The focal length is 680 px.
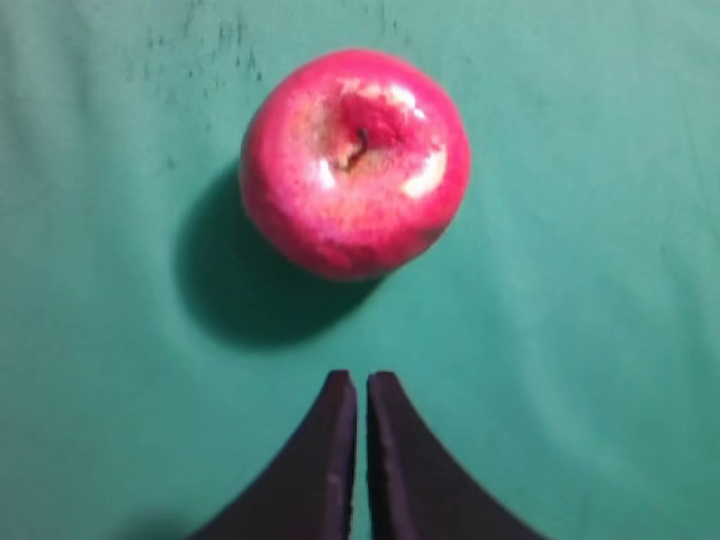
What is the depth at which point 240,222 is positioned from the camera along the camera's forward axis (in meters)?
0.22

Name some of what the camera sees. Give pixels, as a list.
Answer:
- apple (353,164)

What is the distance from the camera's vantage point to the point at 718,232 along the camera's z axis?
0.24 metres

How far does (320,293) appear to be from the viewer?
0.22 meters
